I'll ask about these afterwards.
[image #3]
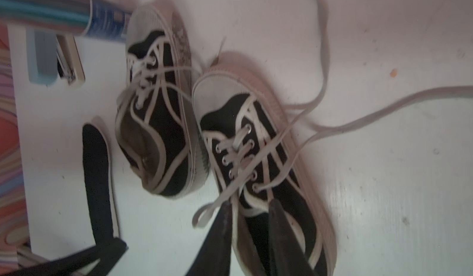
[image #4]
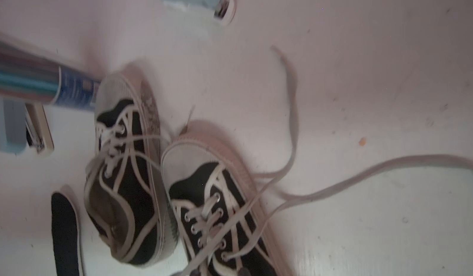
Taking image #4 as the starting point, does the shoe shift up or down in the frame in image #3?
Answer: up
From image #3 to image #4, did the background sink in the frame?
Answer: yes
